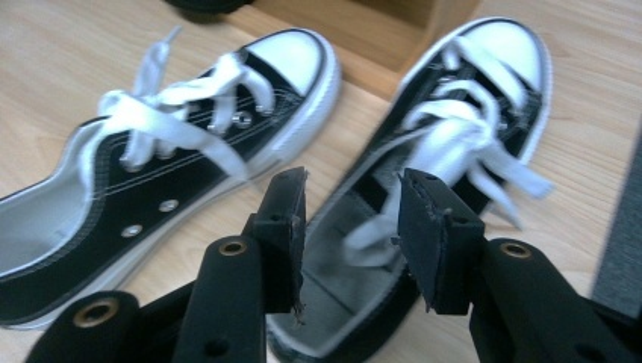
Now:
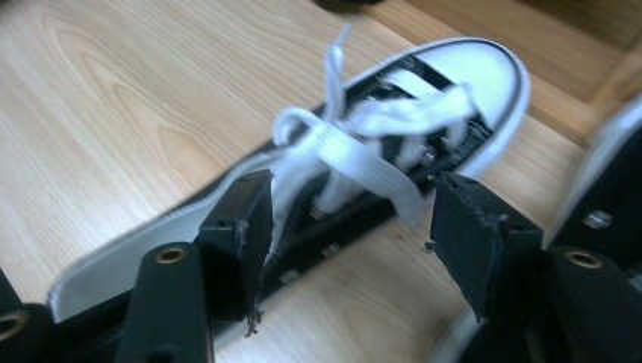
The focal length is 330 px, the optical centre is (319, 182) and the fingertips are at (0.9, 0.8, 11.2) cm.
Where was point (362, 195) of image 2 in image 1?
[175, 151]
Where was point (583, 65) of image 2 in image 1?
[397, 44]
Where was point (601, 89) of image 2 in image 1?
[407, 60]
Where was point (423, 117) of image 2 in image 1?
[215, 85]
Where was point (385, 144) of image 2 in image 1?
[189, 111]
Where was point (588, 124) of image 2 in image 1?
[395, 87]
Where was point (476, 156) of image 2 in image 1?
[293, 118]
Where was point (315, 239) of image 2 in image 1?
[141, 191]
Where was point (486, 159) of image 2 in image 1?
[303, 119]
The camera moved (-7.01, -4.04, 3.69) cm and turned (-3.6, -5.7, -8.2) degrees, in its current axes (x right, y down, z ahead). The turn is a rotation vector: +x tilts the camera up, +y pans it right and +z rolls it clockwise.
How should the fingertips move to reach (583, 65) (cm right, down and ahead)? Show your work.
Same point in image 1: (397, 44)
Lens distortion: small
With the camera's turn undone = (397, 44) rotated by (3.6, 5.7, 8.2) degrees = (457, 30)
Disparity in x = 457 - 583 = -126 px
Pixels from centre = 457 - 319 = 138 px
Depth = (focal length * move right - pixels from centre * move ahead) / disparity = (330 * (-7.01) - 138 * 3.69) / (-126) = (-2313.3 - 509.22) / (-126) = -2822.52 / (-126) = 22.4 cm
Right of the camera ~ 18.2 cm
Down from the camera ~ -8.0 cm
Offset = (right, down, depth) - fingertips = (18.2, -8.0, 22.4) - (0.9, 0.8, 11.2) = (17.3, -8.8, 11.2) cm
Between the fingers? no
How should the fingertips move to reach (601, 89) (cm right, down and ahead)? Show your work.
Same point in image 1: (407, 60)
Lens distortion: small
With the camera's turn undone = (407, 60) rotated by (3.6, 5.7, 8.2) degrees = (465, 48)
Disparity in x = 465 - 601 = -136 px
Pixels from centre = 465 - 319 = 146 px
Depth = (focal length * move right - pixels from centre * move ahead) / disparity = (330 * (-7.01) - 146 * 3.69) / (-136) = (-2313.3 - 538.74) / (-136) = -2852.04 / (-136) = 21.0 cm
Right of the camera ~ 18.2 cm
Down from the camera ~ -6.0 cm
Offset = (right, down, depth) - fingertips = (18.2, -6.0, 21.0) - (0.9, 0.8, 11.2) = (17.3, -6.8, 9.8) cm
Between the fingers? no
